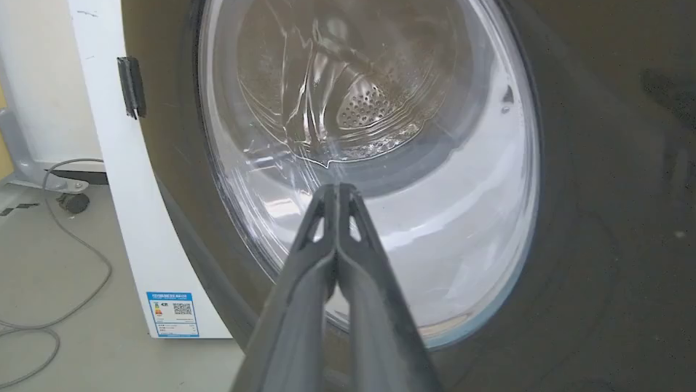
**Give me the direct distance from the spot at pixel [80, 323] to the spot at pixel [12, 130]. I need it in cm. Use a full sentence.**
The actual distance between the spot at pixel [80, 323] and the spot at pixel [12, 130] is close to 58.3cm.

**Does the spot at pixel [28, 246] appear deeper in the image than the spot at pixel [86, 374]?**
yes

**How far from the camera would you say the spot at pixel [213, 367] is, in cm? Use a full sentence.**
The estimated depth of the spot at pixel [213, 367] from the camera is 60.6cm.

**What's the range from the camera to the spot at pixel [12, 130], in cm? Tell me briefly.**
The scene depth at the spot at pixel [12, 130] is 86.0cm.

**How distant is the spot at pixel [213, 367] from the spot at pixel [28, 246], in cm? Use a full sentence.**
As the crow flies, the spot at pixel [28, 246] to the spot at pixel [213, 367] is 58.1cm.

**Measure how far the spot at pixel [86, 374] and the spot at pixel [83, 234] are from each other. I need it in cm. Use a full sentence.**
Measured in 3D, the distance from the spot at pixel [86, 374] to the spot at pixel [83, 234] is 40.6cm.

